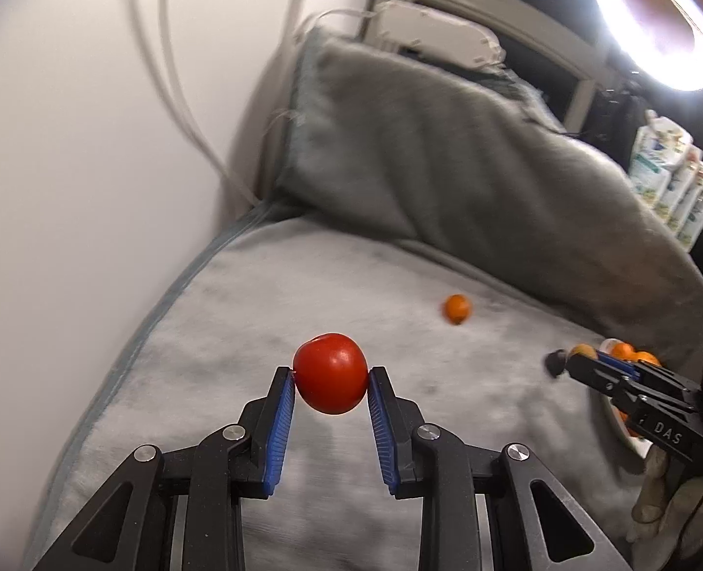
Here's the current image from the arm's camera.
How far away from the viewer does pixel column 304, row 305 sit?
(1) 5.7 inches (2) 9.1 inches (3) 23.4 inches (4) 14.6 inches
2
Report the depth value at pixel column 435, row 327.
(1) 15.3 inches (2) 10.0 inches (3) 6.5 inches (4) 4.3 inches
2
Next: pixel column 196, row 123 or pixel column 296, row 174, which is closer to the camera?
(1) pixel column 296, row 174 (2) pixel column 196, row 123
2
